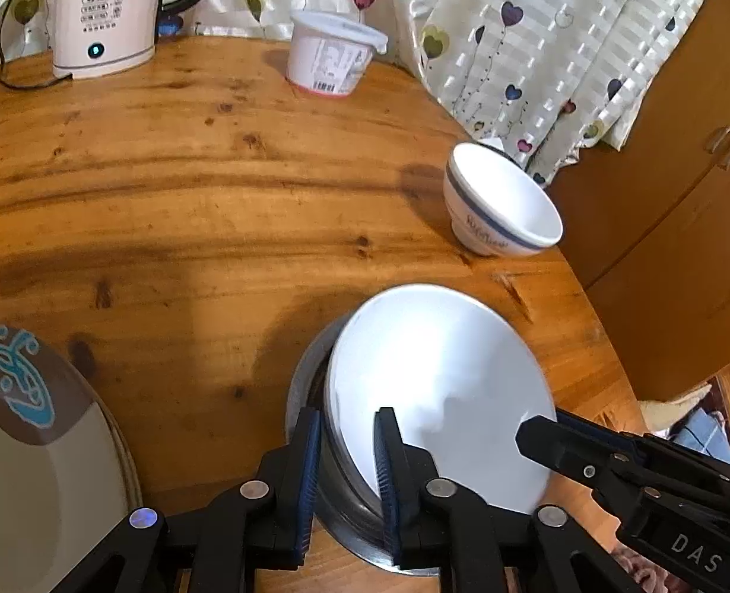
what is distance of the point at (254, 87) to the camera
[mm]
353 millimeters
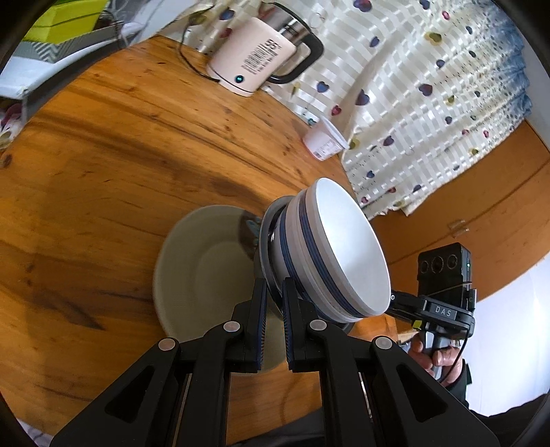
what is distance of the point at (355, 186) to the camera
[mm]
1126 millimeters
